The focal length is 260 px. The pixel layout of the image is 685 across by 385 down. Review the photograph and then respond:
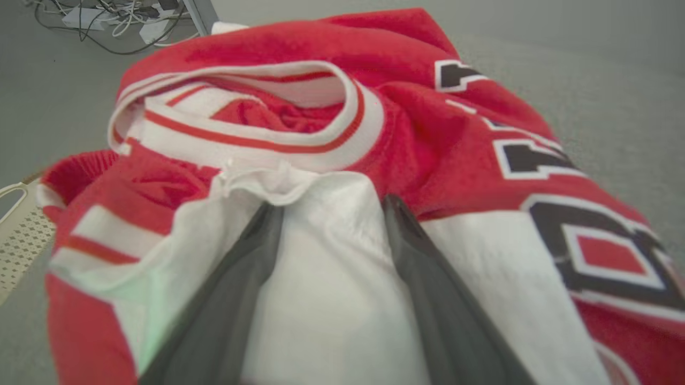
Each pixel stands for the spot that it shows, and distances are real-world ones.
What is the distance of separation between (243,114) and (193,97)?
23mm

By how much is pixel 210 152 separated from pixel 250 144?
0.017m

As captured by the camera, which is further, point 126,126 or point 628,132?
point 628,132

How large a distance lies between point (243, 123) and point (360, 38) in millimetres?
63

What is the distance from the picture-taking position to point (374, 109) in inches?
4.01

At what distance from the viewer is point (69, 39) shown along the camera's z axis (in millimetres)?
1059

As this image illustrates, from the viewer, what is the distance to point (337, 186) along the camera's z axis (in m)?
0.097

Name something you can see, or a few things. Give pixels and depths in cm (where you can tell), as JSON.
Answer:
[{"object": "floor", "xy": [107, 38], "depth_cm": 103.1}, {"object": "garment", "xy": [321, 278]}]

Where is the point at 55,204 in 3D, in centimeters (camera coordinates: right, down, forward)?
(-12.7, 0.7, 11.1)

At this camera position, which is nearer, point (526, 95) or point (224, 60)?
point (224, 60)

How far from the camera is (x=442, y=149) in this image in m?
0.100

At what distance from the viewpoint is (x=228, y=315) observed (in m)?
0.062

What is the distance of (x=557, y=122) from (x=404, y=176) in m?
0.131

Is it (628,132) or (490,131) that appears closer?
(490,131)

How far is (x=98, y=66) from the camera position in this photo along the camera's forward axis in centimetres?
95.1

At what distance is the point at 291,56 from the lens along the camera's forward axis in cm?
11.3

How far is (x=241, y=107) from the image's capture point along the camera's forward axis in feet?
0.364

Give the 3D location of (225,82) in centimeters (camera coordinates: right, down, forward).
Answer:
(-5.0, -4.7, 11.4)
